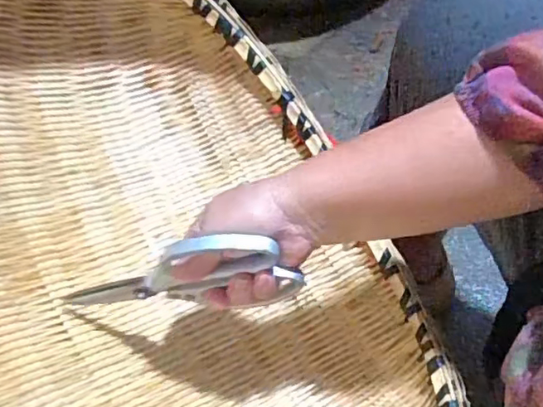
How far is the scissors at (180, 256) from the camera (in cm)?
44.6
